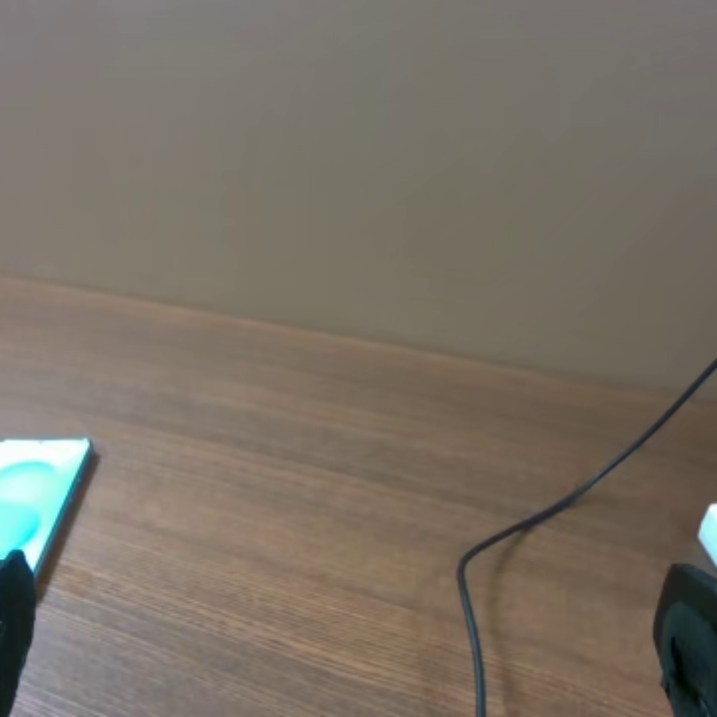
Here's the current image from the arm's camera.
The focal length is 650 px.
Prompt: Lateral offset direction of the phone relative to the TCP: left or right?
Response: Left.

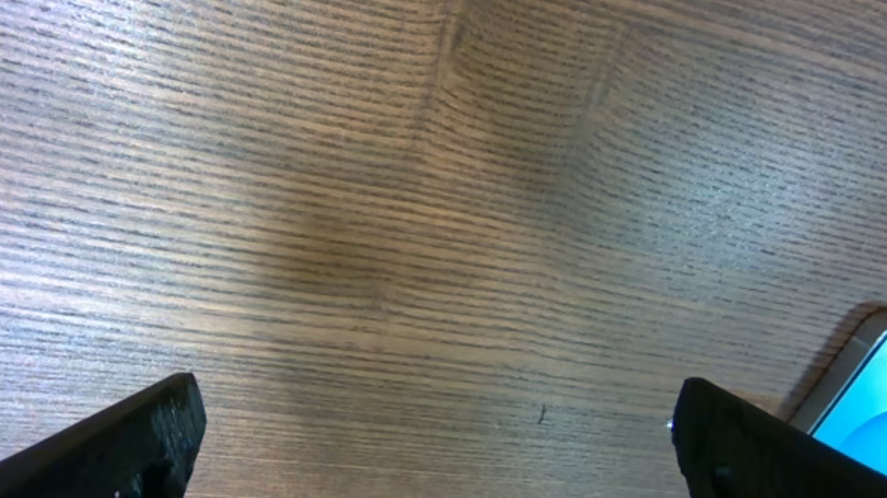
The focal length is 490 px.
Prompt: Lateral offset direction of the phone relative to the TCP: left or right?
Response: Right.

